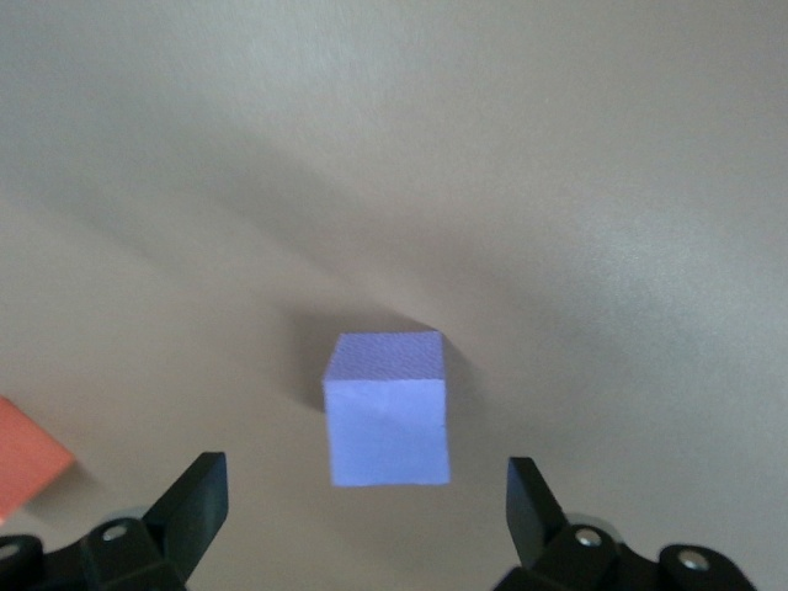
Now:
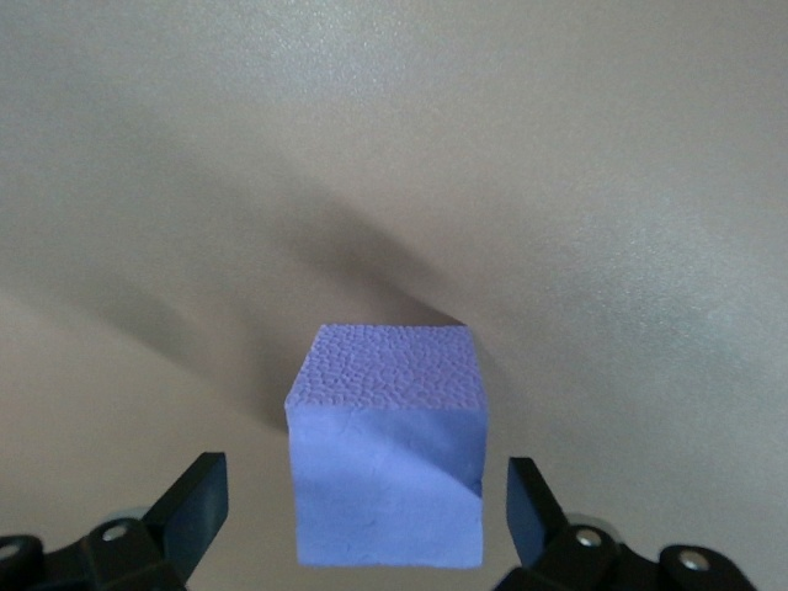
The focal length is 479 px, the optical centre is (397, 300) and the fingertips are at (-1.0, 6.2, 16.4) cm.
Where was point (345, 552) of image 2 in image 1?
[363, 475]
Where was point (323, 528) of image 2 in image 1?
[349, 461]
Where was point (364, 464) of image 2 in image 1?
[372, 417]
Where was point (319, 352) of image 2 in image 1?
[341, 351]
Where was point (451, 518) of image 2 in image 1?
[427, 451]
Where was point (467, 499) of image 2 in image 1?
[436, 437]
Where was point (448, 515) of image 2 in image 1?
[426, 448]
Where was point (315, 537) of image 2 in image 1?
[344, 467]
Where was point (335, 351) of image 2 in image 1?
[352, 350]
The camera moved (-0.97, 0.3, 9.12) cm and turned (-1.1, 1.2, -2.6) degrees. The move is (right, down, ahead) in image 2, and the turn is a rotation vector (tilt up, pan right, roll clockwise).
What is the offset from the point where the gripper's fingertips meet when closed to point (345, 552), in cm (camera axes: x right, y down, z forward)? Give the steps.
Match in image 1: (363, 475)
Lens distortion: small
Without the rotation = (363, 475) rotated by (1.1, -1.2, 2.6) degrees = (346, 463)
Parallax in y = 463 - 552 = -89 px
Pixels from centre = 463 - 300 = 163 px
Depth = (focal length * move down - pixels from centre * move ahead) / parallax = (479 * 0.3 - 163 * 9.12) / (-89) = (143.7 - 1486.56) / (-89) = -1342.86 / (-89) = 15.1 cm
Right of the camera = (x - centre x) * depth / focal length = (345 - 397) * 15.1 / 479 = -1.6 cm
Down from the camera = (y - centre y) * depth / focal length = (552 - 300) * 15.1 / 479 = 7.9 cm
Offset = (right, down, depth) - fingertips = (-1.6, 7.9, 15.1) - (-1.0, 6.2, 16.4) = (-0.6, 1.7, -1.3) cm
Between the fingers? maybe
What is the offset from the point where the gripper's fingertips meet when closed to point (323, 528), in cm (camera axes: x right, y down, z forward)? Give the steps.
Match in image 1: (349, 461)
Lens distortion: small
Without the rotation = (349, 461) rotated by (1.1, -1.2, 2.6) degrees = (332, 449)
Parallax in y = 449 - 528 = -79 px
Pixels from centre = 449 - 300 = 149 px
Depth = (focal length * move down - pixels from centre * move ahead) / parallax = (479 * 0.3 - 149 * 9.12) / (-79) = (143.7 - 1358.88) / (-79) = -1215.18 / (-79) = 15.4 cm
Right of the camera = (x - centre x) * depth / focal length = (323 - 397) * 15.4 / 479 = -2.4 cm
Down from the camera = (y - centre y) * depth / focal length = (528 - 300) * 15.4 / 479 = 7.3 cm
Offset = (right, down, depth) - fingertips = (-2.4, 7.3, 15.4) - (-1.0, 6.2, 16.4) = (-1.4, 1.1, -1.0) cm
Between the fingers? maybe
